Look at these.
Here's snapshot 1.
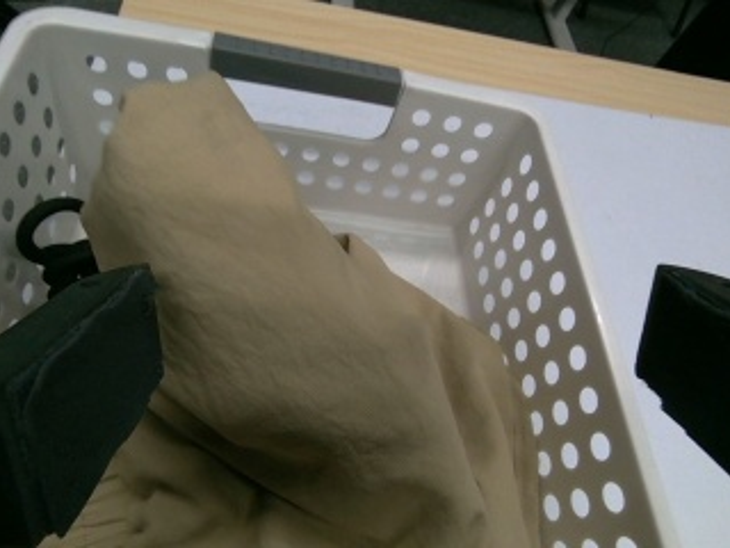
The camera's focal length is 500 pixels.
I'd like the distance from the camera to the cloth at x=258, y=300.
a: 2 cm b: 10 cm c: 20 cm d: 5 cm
b
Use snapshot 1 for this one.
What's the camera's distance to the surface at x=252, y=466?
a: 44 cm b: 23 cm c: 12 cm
c
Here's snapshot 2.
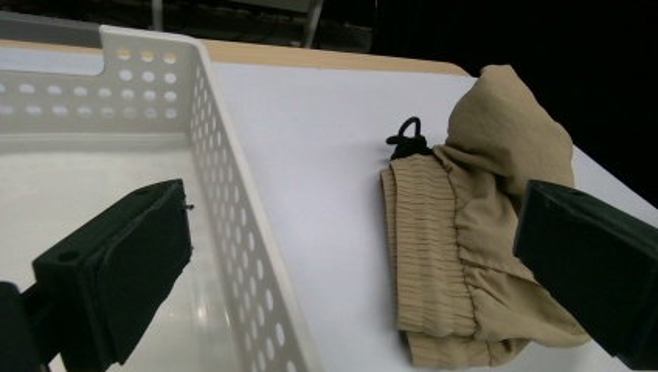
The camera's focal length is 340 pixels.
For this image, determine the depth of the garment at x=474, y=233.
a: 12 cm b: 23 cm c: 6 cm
b
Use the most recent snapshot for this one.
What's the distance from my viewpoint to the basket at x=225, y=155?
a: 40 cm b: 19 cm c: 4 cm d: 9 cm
b
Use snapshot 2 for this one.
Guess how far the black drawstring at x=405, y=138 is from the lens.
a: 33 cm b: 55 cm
a
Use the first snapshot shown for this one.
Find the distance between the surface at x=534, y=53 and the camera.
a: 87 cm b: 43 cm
b
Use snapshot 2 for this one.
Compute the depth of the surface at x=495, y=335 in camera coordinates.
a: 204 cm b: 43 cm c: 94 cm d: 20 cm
d
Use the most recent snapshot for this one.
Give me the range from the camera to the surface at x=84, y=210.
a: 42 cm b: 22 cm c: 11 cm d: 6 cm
b
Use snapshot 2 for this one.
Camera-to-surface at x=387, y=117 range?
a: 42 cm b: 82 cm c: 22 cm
a
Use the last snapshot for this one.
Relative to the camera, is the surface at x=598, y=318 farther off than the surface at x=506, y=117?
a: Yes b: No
b
